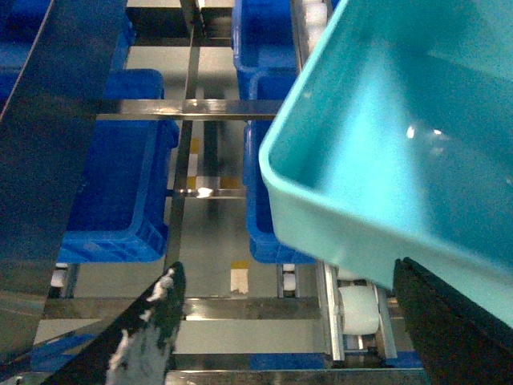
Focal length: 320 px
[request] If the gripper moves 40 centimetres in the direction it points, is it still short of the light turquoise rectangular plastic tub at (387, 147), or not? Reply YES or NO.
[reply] NO
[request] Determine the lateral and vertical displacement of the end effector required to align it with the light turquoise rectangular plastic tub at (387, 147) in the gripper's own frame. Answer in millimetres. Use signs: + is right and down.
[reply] 93, 27
